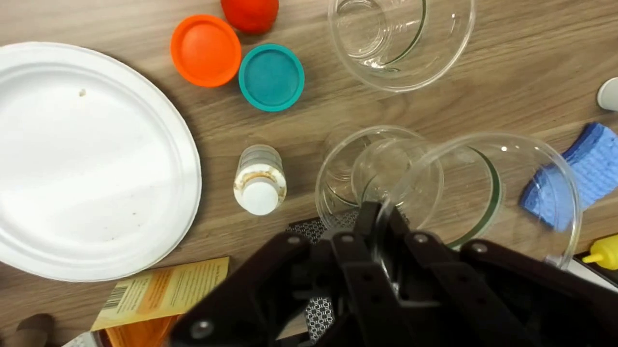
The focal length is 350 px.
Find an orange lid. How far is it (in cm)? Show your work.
Position in the image: (206, 54)
Edges: (171, 51), (241, 51)
Size in pixels = 241 - 171 = 70 px
Real size ≈ 5.0 cm
Depth = focal length * real size / size in pixels = 350 * 5.0 / 70 = 25.0 cm
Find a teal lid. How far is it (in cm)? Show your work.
Position in the image: (271, 73)
Edges: (263, 45), (279, 110)
Size in pixels = sqrt((279 - 263)^2 + (110 - 45)^2) = 67 px
Real size ≈ 5.0 cm
Depth = focal length * real size / size in pixels = 350 * 5.0 / 67 = 26.1 cm
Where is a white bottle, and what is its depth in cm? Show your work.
Position in the image: (260, 187)
Edges: (234, 180), (285, 180)
Size in pixels = 285 - 234 = 51 px
Real size ≈ 3.9 cm
Depth = focal length * real size / size in pixels = 350 * 3.9 / 51 = 26.8 cm
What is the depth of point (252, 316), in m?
0.090
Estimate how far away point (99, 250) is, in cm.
35.0
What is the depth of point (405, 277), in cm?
12.7
